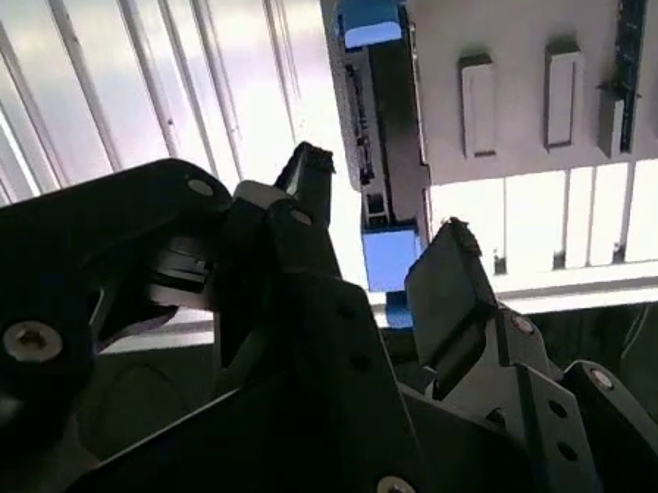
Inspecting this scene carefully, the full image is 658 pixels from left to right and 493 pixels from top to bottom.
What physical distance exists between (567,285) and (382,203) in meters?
0.253

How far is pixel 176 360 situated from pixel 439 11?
135.7 centimetres

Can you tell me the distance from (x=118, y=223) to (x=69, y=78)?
11.89 inches

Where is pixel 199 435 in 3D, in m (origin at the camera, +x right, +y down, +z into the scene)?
(-0.015, 0.022, 0.070)

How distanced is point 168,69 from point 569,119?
23.2 centimetres

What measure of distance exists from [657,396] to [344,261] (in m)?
1.467

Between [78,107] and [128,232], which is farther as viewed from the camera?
[78,107]

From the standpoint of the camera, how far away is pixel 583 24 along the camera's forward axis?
305 millimetres

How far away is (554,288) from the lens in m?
0.408

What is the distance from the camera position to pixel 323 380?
0.245 feet

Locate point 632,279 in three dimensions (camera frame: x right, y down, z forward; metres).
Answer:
(0.212, 0.023, 0.400)

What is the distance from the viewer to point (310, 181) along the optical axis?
0.433 feet

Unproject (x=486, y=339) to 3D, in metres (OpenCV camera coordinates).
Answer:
(0.031, 0.019, 0.115)

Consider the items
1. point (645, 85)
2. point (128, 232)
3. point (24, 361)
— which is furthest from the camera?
point (645, 85)

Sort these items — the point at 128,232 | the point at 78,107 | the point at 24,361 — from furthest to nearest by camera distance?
the point at 78,107
the point at 128,232
the point at 24,361

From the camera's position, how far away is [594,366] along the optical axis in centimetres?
11.6

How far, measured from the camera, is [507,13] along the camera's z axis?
30.4cm

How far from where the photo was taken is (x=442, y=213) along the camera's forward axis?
38.1cm

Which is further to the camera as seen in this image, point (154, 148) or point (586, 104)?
point (154, 148)

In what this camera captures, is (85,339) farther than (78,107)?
No

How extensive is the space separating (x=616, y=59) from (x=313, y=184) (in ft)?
0.841

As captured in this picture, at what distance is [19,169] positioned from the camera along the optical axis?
38.2 centimetres

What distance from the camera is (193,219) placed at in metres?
0.100
